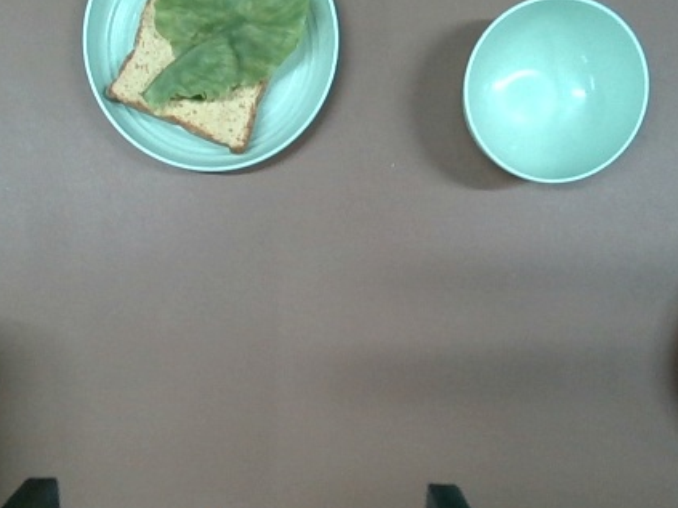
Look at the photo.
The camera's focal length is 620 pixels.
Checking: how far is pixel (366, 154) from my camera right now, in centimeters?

about 51.7 centimeters

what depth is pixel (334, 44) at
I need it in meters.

about 0.490 meters

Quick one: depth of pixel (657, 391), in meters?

about 0.546 meters

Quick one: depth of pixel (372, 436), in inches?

about 20.8 inches

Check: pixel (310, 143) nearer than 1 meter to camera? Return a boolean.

true

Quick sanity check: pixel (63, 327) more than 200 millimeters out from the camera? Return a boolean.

true

